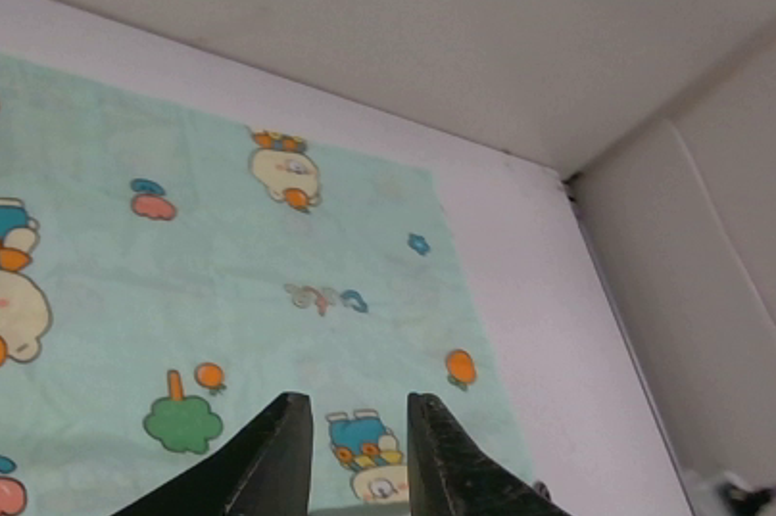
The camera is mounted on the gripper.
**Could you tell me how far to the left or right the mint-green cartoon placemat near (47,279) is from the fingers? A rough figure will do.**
The left/right gap between the gripper fingers and the mint-green cartoon placemat measures 21 cm to the left.

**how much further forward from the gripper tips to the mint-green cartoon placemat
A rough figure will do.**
The remaining forward travel before the fingers are even with the mint-green cartoon placemat is 24 cm.

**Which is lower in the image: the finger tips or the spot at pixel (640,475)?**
The spot at pixel (640,475) is lower in the image.

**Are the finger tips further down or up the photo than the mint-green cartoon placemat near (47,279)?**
In the photo, the finger tips appear further down.

